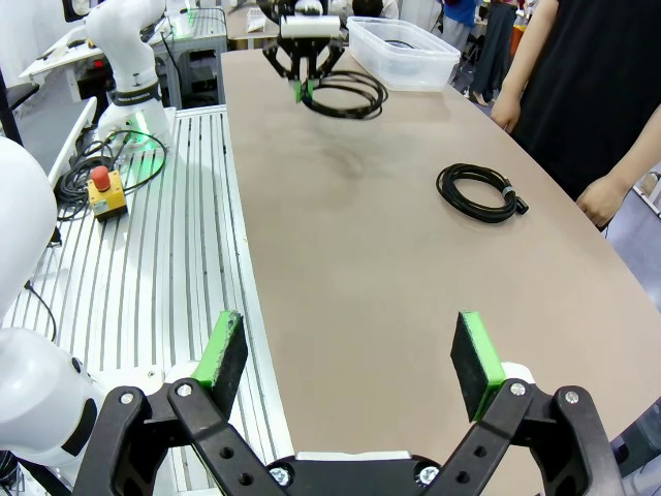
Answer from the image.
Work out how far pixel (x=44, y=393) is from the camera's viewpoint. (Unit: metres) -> 0.21
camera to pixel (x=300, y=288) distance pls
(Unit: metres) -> 0.43
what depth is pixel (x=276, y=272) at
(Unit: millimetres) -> 439
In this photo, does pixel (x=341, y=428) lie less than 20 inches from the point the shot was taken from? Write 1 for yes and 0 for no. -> 1
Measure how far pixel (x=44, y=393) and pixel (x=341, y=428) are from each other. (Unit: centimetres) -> 26
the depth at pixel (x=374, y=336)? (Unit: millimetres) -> 391
